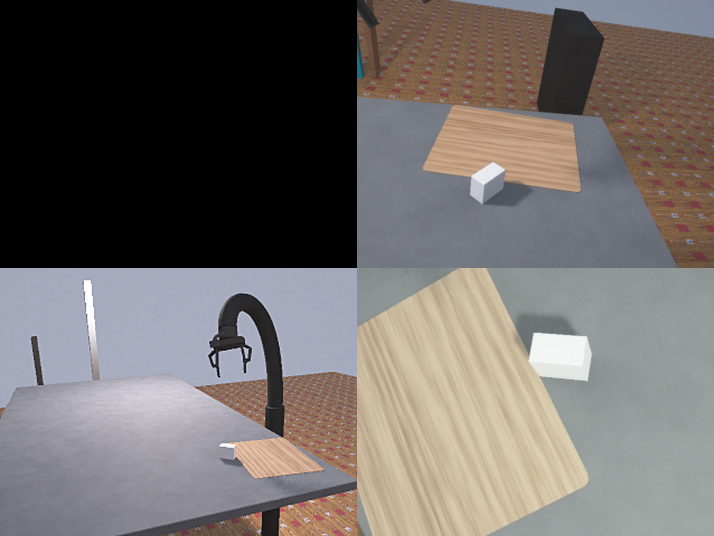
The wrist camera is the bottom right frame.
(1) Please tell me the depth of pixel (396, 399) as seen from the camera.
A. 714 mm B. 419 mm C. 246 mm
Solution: B
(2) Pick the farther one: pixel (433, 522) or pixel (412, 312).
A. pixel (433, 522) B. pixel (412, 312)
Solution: B
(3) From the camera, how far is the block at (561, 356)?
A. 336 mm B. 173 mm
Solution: A
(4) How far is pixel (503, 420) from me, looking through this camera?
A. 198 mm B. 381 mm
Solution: B
